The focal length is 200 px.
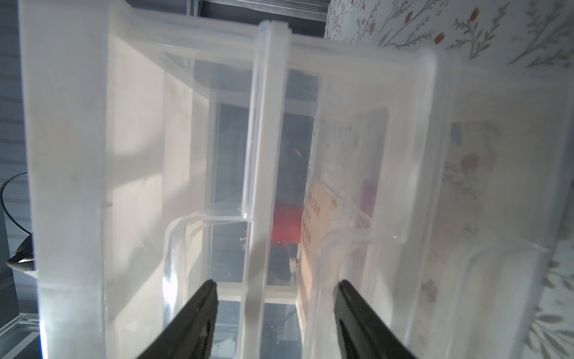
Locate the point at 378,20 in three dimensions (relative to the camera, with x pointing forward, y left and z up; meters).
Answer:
(0.259, -0.129, 0.188)

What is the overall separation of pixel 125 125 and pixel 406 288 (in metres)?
0.14

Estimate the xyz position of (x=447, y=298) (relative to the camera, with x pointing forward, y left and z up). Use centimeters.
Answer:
(13.9, -11.7, -7.9)

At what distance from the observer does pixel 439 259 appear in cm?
14.7

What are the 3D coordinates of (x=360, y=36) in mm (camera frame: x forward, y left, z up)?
(303, -125, 198)

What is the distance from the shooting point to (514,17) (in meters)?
0.12

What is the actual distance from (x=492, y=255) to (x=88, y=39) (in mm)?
212

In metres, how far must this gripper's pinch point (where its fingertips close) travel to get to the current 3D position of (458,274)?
0.12

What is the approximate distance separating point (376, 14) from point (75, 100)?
0.33m

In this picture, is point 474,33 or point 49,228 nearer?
point 49,228

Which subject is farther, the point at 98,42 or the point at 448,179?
the point at 448,179

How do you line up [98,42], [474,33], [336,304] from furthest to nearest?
[474,33]
[336,304]
[98,42]

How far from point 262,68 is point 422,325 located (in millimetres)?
205

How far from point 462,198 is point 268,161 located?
0.14 m

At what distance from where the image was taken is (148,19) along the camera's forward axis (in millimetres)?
77

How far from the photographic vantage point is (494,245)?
4.50 inches

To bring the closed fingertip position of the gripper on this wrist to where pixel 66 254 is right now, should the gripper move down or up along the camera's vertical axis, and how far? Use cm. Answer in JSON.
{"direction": "up", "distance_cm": 2.2}

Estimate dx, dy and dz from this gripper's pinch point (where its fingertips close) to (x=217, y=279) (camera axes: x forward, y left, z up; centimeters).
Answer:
(14.8, 7.4, -6.5)

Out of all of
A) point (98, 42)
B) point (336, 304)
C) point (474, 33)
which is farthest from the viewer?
point (474, 33)

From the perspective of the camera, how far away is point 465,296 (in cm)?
12.7

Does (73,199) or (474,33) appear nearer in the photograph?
(73,199)

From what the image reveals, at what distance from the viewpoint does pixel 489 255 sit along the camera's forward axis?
0.12m

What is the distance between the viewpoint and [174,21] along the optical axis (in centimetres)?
7.9

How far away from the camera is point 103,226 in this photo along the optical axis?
0.08 meters

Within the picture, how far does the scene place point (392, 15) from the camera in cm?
22.9

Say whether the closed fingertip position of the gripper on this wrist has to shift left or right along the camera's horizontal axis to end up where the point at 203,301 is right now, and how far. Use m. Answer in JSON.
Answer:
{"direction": "left", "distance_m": 0.030}

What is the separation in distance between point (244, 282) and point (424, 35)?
0.771 feet
